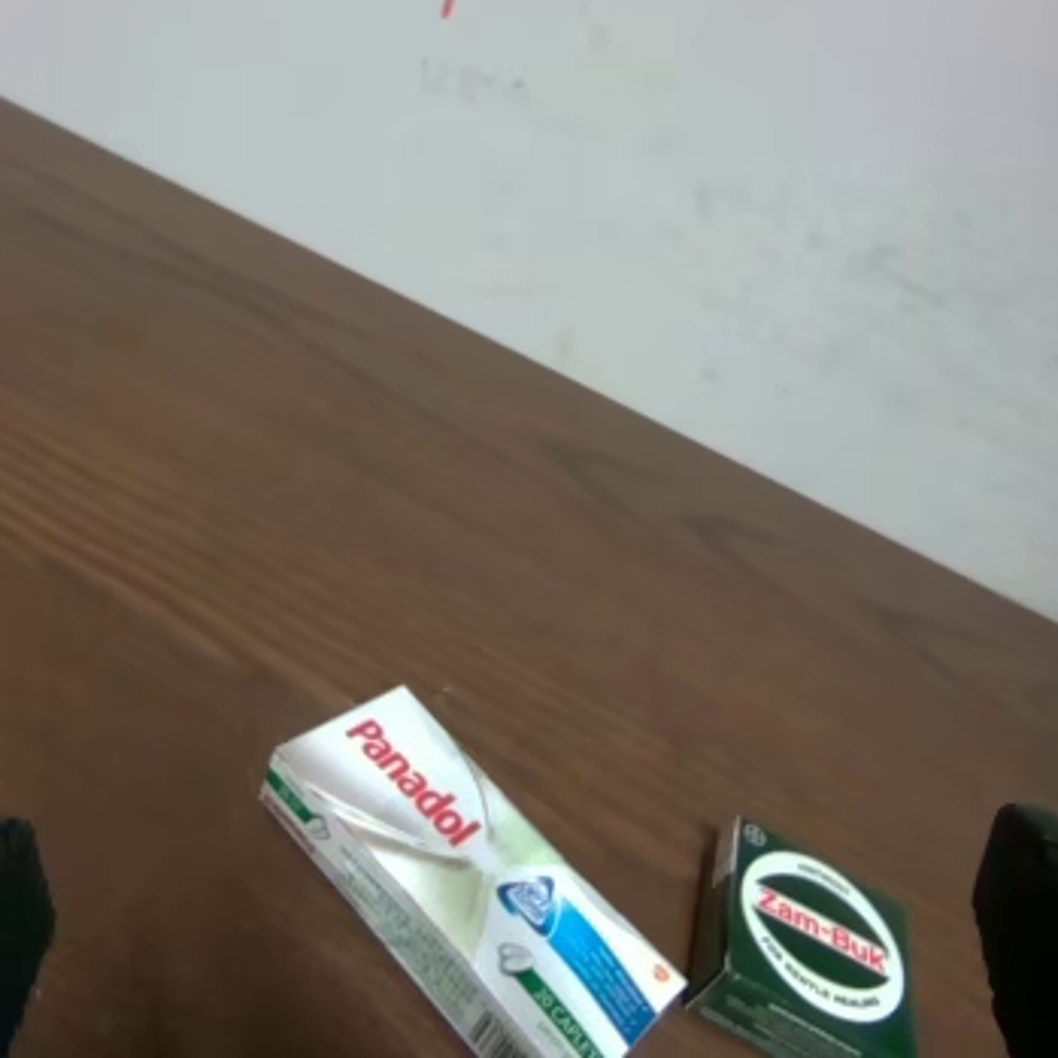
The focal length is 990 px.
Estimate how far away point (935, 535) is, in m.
0.593
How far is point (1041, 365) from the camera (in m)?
0.533
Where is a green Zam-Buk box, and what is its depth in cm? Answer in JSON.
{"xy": [801, 983], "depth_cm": 28.0}
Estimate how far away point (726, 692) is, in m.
0.419
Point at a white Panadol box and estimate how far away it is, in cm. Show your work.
Pixel: (547, 980)
Edge pixels: (395, 954), (529, 826)
Span in the image = sqrt((529 - 395)^2 + (954 - 826)^2) = 185 px
Actual span ≈ 4.9 cm
Distance from the camera = focal length * actual span / span in the image = 990 * 4.9 / 185 = 26.2 cm
